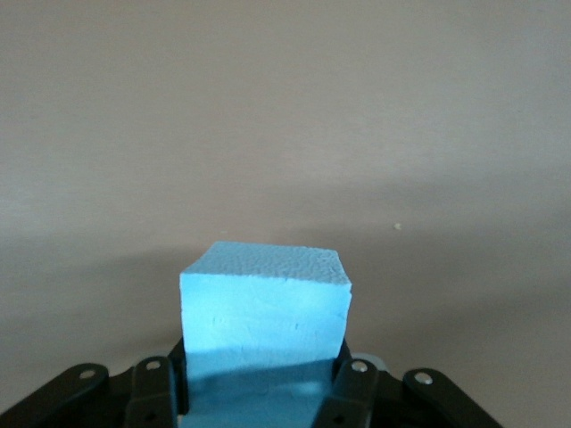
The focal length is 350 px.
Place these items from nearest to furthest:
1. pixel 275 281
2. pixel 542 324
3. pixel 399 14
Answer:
pixel 275 281 < pixel 399 14 < pixel 542 324

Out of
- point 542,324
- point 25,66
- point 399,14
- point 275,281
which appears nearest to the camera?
point 275,281

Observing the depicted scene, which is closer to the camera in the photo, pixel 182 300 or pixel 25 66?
pixel 182 300

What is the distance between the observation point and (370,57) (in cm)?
29.0

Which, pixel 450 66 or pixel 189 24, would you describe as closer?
pixel 189 24

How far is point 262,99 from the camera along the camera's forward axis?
0.896 ft

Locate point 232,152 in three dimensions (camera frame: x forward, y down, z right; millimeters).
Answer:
(270, -51, -44)

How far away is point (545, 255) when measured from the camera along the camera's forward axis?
331mm

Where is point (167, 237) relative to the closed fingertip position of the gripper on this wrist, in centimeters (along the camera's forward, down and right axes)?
(9.9, -4.7, -8.2)

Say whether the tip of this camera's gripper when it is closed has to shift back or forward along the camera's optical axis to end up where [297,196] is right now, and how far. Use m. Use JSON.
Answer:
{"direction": "forward", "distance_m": 0.117}

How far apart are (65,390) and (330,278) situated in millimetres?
85

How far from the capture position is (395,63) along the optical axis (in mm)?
295

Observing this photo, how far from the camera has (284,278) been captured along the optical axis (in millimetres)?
108

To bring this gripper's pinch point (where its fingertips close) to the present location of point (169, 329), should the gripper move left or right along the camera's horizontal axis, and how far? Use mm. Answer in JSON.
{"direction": "left", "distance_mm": 81}

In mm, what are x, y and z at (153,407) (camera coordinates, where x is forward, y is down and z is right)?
(87, 48, -34)

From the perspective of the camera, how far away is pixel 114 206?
25.4cm

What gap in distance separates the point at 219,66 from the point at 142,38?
0.059 m

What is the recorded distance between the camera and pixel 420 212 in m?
0.304

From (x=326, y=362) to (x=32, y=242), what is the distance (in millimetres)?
236

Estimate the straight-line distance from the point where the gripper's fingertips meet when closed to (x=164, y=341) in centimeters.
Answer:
13.6

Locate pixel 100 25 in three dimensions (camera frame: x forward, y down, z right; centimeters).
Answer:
(24.8, -13.9, -13.6)

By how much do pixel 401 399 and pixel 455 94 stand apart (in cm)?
28.5

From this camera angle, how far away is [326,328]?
11.2cm

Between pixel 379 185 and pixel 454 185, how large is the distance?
73 millimetres

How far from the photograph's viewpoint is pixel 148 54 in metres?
0.255

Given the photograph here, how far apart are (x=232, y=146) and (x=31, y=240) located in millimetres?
159

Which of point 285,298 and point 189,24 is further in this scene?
point 189,24
